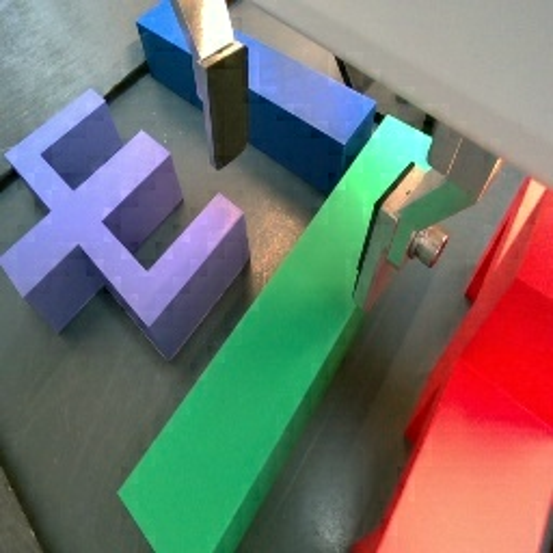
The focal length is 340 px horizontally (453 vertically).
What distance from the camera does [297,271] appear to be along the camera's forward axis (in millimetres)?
157

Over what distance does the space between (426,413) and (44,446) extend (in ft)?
0.589

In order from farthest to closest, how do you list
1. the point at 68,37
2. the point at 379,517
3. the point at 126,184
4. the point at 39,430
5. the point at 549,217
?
1. the point at 68,37
2. the point at 126,184
3. the point at 39,430
4. the point at 379,517
5. the point at 549,217

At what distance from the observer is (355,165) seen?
18.5 cm

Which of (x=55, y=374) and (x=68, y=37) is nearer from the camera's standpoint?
(x=55, y=374)

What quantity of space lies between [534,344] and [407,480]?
0.135 ft

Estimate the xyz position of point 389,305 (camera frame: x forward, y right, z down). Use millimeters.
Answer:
(188, 67, 11)

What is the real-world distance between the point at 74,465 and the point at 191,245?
0.321 ft

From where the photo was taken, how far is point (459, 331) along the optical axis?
130 millimetres

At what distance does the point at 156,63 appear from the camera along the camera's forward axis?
0.925ft

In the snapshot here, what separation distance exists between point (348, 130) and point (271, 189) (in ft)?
0.198

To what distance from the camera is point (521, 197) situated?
13.4 cm

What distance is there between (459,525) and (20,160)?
26.7cm

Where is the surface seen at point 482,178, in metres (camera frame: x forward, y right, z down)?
(0.091, 0.058, -0.021)

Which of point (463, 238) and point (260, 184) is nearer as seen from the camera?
point (463, 238)

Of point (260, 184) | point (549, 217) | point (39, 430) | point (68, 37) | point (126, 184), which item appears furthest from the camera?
point (68, 37)

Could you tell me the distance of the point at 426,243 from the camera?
11.4 centimetres

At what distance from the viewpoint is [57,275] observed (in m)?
0.180

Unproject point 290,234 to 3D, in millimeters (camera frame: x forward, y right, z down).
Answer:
(214, 13, -21)

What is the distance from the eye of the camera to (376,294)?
0.477 ft

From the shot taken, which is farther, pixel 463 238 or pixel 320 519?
pixel 463 238

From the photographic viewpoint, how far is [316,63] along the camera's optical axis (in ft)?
0.961

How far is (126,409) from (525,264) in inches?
6.75
